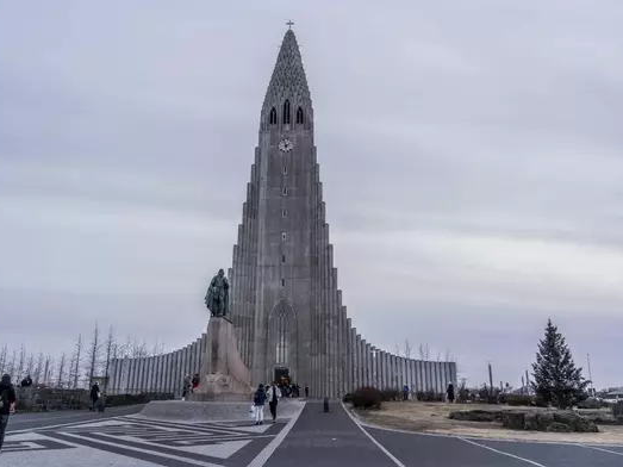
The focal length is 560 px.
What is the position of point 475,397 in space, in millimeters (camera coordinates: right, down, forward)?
(17141, 17109, 59517)

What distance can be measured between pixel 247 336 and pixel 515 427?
43.1m

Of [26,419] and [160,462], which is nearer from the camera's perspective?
[160,462]

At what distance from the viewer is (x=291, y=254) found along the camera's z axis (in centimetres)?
6446

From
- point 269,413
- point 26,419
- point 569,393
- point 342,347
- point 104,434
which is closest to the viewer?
point 104,434

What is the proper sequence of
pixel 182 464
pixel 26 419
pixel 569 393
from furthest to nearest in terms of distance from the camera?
pixel 569 393, pixel 26 419, pixel 182 464

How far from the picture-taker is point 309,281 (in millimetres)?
63123

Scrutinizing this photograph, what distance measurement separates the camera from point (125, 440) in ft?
48.8

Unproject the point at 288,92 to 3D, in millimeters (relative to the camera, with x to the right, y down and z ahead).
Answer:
(-2924, -18072, 72066)

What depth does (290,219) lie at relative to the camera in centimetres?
6558

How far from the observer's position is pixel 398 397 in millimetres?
56749

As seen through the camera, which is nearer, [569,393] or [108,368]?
[569,393]

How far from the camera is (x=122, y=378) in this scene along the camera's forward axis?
67.2 metres

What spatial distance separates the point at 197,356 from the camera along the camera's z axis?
6408 centimetres

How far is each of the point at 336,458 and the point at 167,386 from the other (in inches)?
2276

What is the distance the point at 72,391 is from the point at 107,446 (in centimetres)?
2446

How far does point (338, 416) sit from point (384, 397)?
70.9ft

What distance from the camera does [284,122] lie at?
70.8m

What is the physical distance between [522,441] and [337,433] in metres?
5.65

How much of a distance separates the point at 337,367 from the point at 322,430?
4241 centimetres

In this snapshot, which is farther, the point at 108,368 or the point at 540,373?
the point at 108,368

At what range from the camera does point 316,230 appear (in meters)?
65.4

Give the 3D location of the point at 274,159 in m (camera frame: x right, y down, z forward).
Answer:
(-4.52, -9.06, 68.45)
